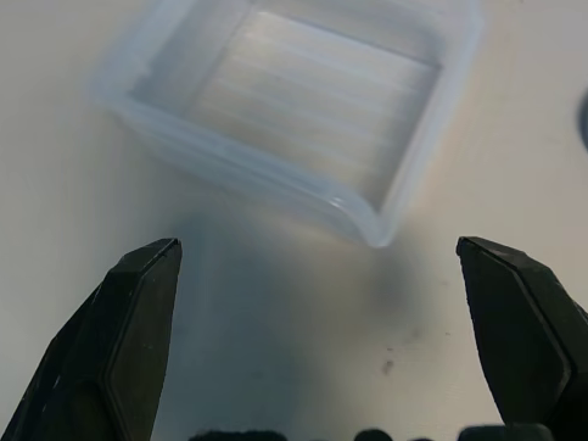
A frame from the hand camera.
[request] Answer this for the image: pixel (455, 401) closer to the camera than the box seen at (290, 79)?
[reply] Yes
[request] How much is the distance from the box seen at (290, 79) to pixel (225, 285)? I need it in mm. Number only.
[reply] 77
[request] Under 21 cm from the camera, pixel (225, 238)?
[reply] Yes
